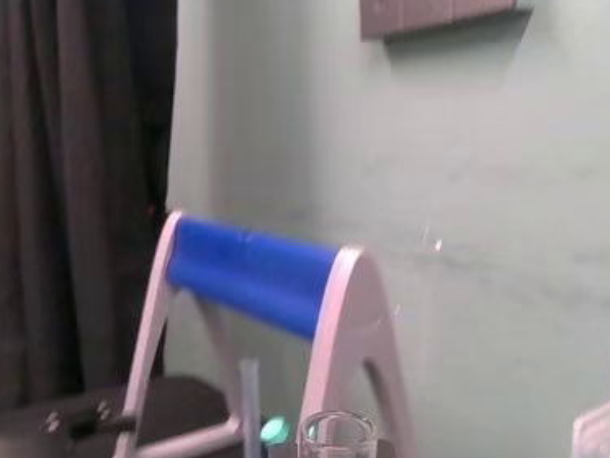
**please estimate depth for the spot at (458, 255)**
0.865 m

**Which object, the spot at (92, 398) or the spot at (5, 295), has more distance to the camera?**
the spot at (5, 295)

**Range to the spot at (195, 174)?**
1.465 m

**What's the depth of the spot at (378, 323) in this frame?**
0.472 m

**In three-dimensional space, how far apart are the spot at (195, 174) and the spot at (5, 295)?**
0.483 m

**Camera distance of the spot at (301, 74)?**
1.106 m

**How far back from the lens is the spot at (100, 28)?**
1.002 m

